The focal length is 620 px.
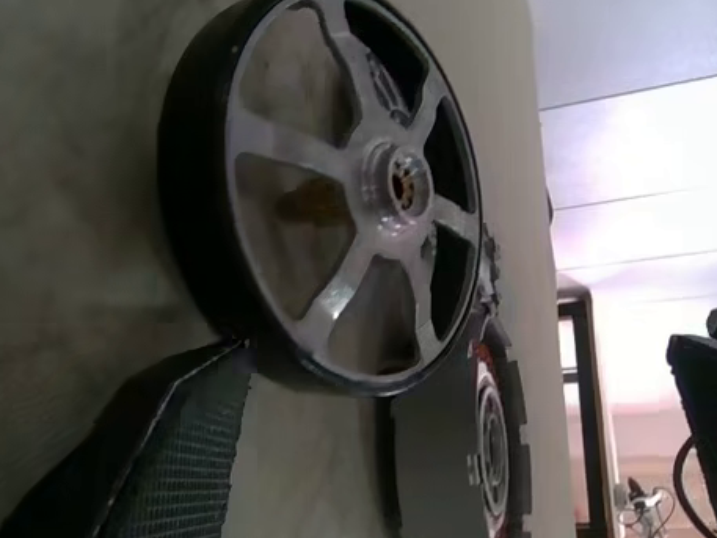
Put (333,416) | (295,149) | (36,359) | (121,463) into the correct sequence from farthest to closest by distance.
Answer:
(333,416) → (295,149) → (36,359) → (121,463)

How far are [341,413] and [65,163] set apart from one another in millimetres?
93

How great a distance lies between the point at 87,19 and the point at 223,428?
6.7 cm

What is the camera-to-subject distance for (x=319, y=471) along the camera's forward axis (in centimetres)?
14.5

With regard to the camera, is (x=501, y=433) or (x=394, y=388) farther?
(x=501, y=433)

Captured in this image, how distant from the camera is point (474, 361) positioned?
6.81 inches

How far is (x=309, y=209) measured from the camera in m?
0.13

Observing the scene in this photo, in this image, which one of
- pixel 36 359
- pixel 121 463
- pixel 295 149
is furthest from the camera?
pixel 295 149

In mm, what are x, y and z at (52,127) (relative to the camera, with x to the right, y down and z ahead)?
(-43, -20, 92)

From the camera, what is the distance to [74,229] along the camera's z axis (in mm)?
92

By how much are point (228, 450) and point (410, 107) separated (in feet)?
0.29

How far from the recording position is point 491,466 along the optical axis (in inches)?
6.87

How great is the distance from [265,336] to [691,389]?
6.9 cm

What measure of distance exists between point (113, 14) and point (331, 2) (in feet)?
0.13

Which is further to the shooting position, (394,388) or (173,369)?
(394,388)

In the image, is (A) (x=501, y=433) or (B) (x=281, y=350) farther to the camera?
(A) (x=501, y=433)

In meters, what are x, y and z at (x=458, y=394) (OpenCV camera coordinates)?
(0.028, 0.035, 0.167)

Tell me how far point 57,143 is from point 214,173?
0.072ft

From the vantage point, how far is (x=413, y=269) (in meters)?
0.14

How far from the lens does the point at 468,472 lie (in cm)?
16.3

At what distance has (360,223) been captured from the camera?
123 millimetres

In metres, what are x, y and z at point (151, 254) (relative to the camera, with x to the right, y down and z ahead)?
(-0.033, -0.002, 0.102)

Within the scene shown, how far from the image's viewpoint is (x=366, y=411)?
0.17m
